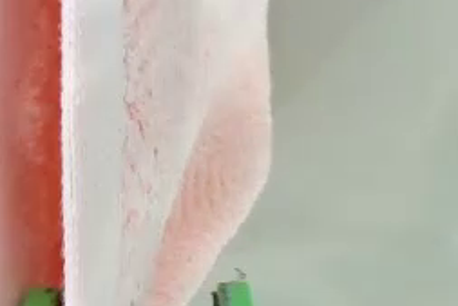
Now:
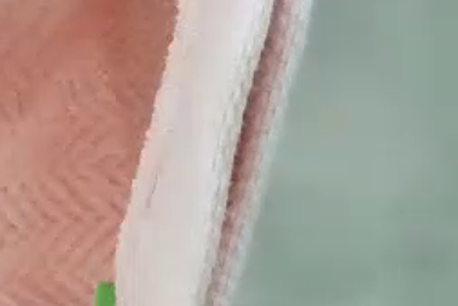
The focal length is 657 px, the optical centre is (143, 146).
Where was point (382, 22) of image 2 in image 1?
[331, 11]
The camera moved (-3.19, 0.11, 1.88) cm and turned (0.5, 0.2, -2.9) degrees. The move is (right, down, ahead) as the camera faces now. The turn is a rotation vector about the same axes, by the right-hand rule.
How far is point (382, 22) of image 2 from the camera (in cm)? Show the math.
In image 1: (331, 11)
Lens distortion: too large to triangulate
Depth by eye: about 47.1 cm
